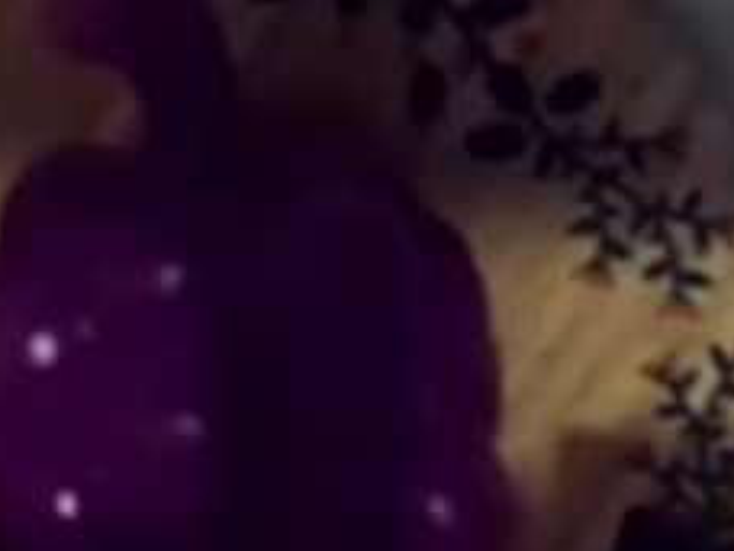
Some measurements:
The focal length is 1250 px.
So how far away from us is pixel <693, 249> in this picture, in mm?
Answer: ~165 mm
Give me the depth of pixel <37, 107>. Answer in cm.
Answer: ~16.8 cm
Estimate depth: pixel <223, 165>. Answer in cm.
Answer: ~12.9 cm
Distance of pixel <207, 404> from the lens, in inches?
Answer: ~5.0 in
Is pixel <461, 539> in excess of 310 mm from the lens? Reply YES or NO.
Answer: NO
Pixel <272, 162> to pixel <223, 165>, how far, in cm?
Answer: ~0.6 cm
